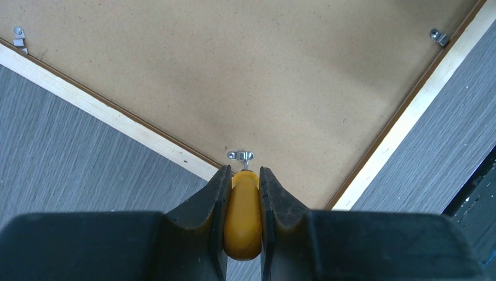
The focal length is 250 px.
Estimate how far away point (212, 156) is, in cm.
22.8
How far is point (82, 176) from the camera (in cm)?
23.8
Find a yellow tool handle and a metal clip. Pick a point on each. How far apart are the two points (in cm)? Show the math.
Yellow tool handle: at (243, 222), depth: about 9.6 cm
Metal clip: at (19, 45), depth: about 20.3 cm
Offset in the image plane: about 21.4 cm
Depth offset = 20.3 - 9.6 = 10.7 cm
Total distance = sqrt(offset in the image plane^2 + depth offset^2) = sqrt(21.4^2 + 10.7^2) = 23.9 cm
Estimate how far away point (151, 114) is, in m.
0.218
